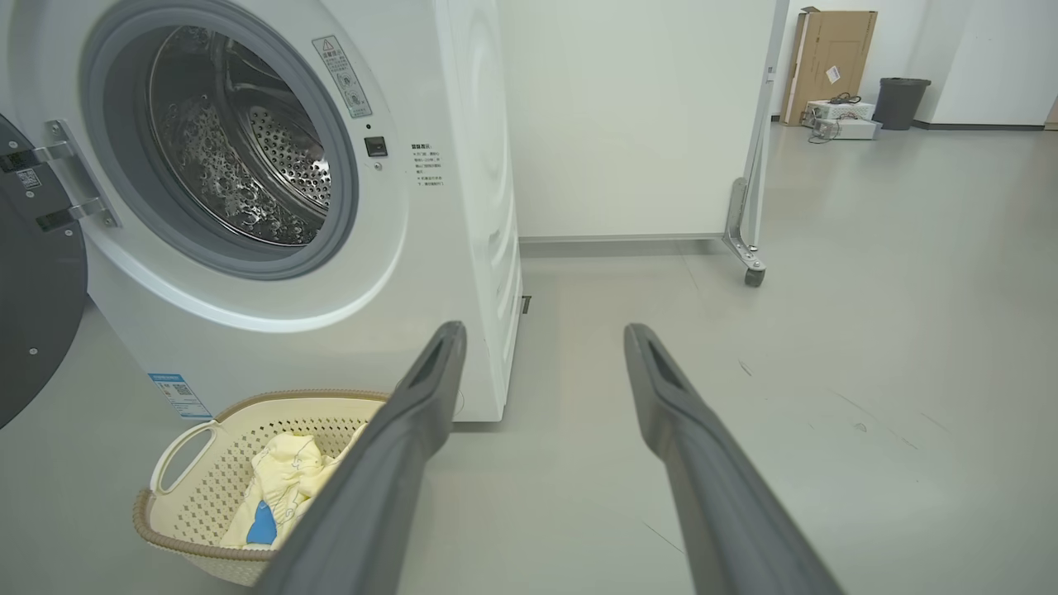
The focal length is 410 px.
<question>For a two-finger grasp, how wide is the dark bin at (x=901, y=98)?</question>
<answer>0.23 m</answer>
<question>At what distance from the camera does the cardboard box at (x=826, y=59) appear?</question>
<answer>2.44 m</answer>
